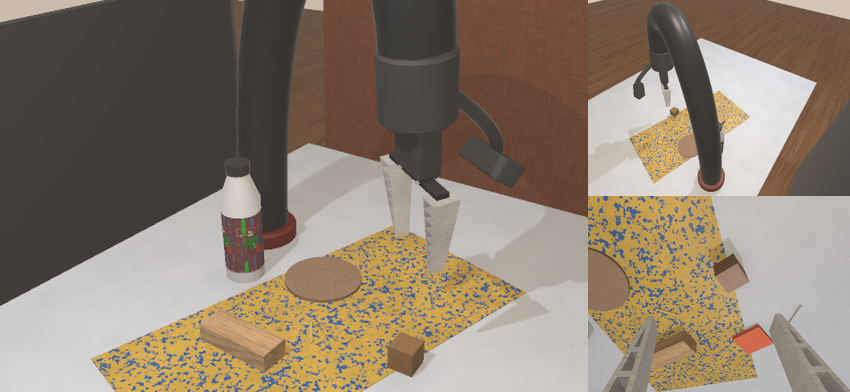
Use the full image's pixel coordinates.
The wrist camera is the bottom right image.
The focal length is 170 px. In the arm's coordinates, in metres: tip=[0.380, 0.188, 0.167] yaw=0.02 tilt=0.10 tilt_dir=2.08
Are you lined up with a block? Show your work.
Block: pixel (730, 273)
Where the gripper would land: (708, 250)
Gap right in the image ≈ 0.023 m
Gap up in the image ≈ -0.016 m
Image right, in the arm's axes = (cos(yaw), sin(yaw)) = (cos(0.02), sin(0.02)) = (1.000, 0.020)
Image up, in the arm's axes = (-sin(yaw), cos(yaw)) = (-0.020, 1.000)
Move = gap right * image right + gap up * image up = 0.023 * (1.000, 0.020) + (-0.016) * (-0.020, 1.000) = (0.023, -0.016) m
Target = tip + move = (0.380, 0.188) + (0.023, -0.016) = (0.403, 0.172) m
Length of the move = sqrt(0.023^2 + (-0.016)^2) = 0.028 m
Lined up (within 0.02 m)? 0.028 >= 0.02, so no
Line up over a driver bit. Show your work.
Driver bit: pixel (795, 314)
Where the gripper would land: (708, 250)
Gap right in the image ≈ 0.126 m
Gap up in the image ≈ -0.096 m
Image right, in the arm's axes = (cos(yaw), sin(yaw)) = (cos(0.02), sin(0.02)) = (1.000, 0.020)
Image up, in the arm's axes = (-sin(yaw), cos(yaw)) = (-0.020, 1.000)
Move = gap right * image right + gap up * image up = 0.126 * (1.000, 0.020) + (-0.096) * (-0.020, 1.000) = (0.128, -0.093) m
Target = tip + move = (0.380, 0.188) + (0.128, -0.093) = (0.508, 0.095) m
Length of the move = sqrt(0.128^2 + (-0.093)^2) = 0.158 m
Already lined up (within 0.02 m)? 0.158 >= 0.02, so no
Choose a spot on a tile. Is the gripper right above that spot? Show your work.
Tile: pixel (752, 339)
Where the gripper would land: (708, 250)
Gap right in the image ≈ 0.073 m
Gap up in the image ≈ -0.146 m
Image right, in the arm's axes = (cos(yaw), sin(yaw)) = (cos(0.02), sin(0.02)) = (1.000, 0.020)
Image up, in the arm's axes = (-sin(yaw), cos(yaw)) = (-0.020, 1.000)
Move = gap right * image right + gap up * image up = 0.073 * (1.000, 0.020) + (-0.146) * (-0.020, 1.000) = (0.076, -0.145) m
Target = tip + move = (0.380, 0.188) + (0.076, -0.145) = (0.456, 0.043) m
Length of the move = sqrt(0.076^2 + (-0.145)^2) = 0.164 m
Lined up (within 0.02 m)? 0.164 >= 0.02, so no
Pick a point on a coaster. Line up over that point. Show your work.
Coaster: pixel (591, 278)
Where the gripper would land: (708, 250)
Gap right in the image ≈ -0.150 m
Gap up in the image ≈ -0.038 m
Image right, in the arm's axes = (cos(yaw), sin(yaw)) = (cos(0.02), sin(0.02)) = (1.000, 0.020)
Image up, in the arm's axes = (-sin(yaw), cos(yaw)) = (-0.020, 1.000)
Move = gap right * image right + gap up * image up = -0.150 * (1.000, 0.020) + (-0.038) * (-0.020, 1.000) = (-0.149, -0.041) m
Target = tip + move = (0.380, 0.188) + (-0.149, -0.041) = (0.231, 0.147) m
Length of the move = sqrt((-0.149)^2 + (-0.041)^2) = 0.155 m
Already lined up (within 0.02 m)? 0.155 >= 0.02, so no
